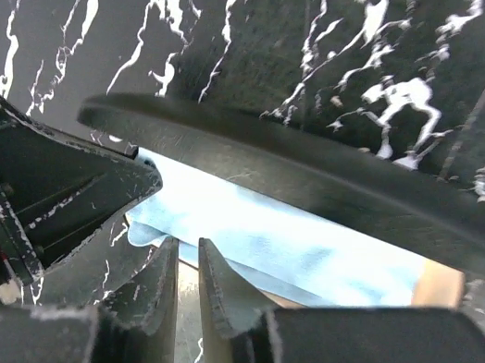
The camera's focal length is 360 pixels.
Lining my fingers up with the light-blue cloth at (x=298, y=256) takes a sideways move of five centimetres to the right.
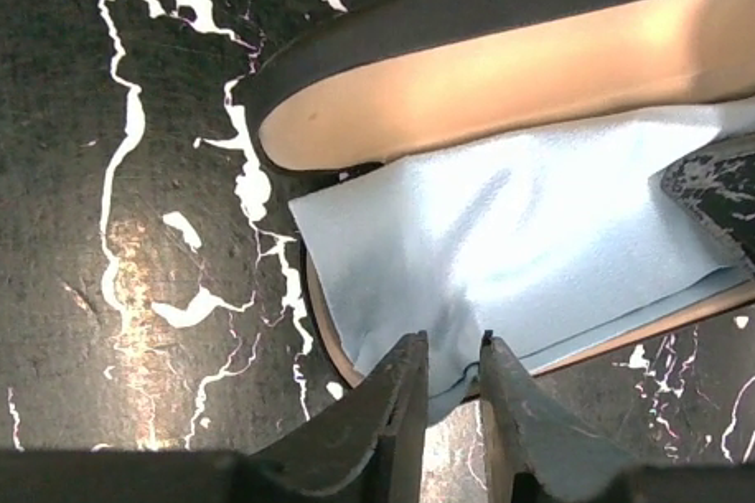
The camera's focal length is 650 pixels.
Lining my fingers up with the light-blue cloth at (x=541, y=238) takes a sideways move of two centimetres to the right.
